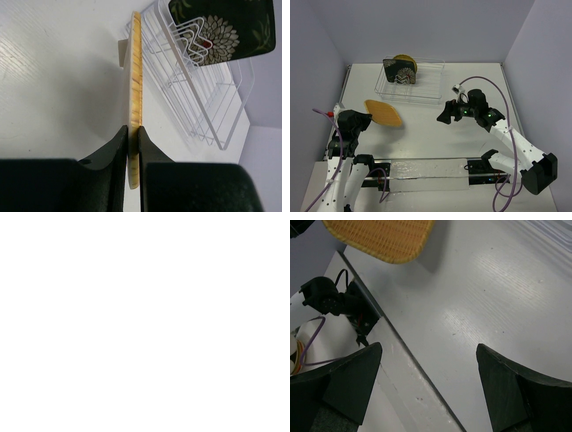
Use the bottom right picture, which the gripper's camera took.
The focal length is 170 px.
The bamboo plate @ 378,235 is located 311 mm from the end effector's fingertips.
